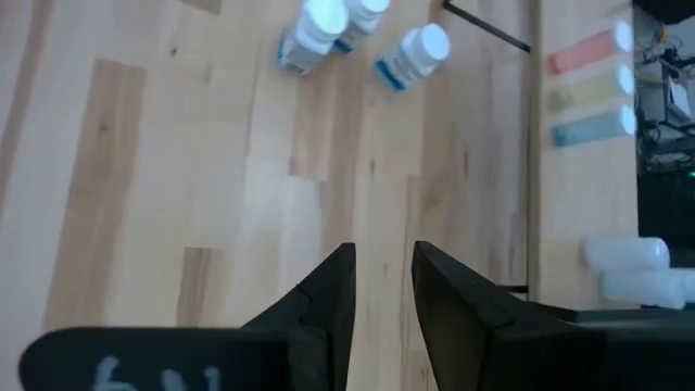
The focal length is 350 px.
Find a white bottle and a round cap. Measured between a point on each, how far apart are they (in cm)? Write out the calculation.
White bottle: pixel (408, 63), depth ≈ 39.6 cm
Round cap: pixel (623, 74), depth ≈ 31.7 cm
Offset across the image ≈ 18.8 cm
Depth offset = 39.6 - 31.7 = 7.9 cm
Straight-line distance = √(offset across the image² + depth offset²) = √(18.8² + 7.9²) = 20.4 cm
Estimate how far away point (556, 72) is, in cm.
37.1
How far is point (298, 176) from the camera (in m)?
0.375
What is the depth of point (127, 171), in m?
0.298
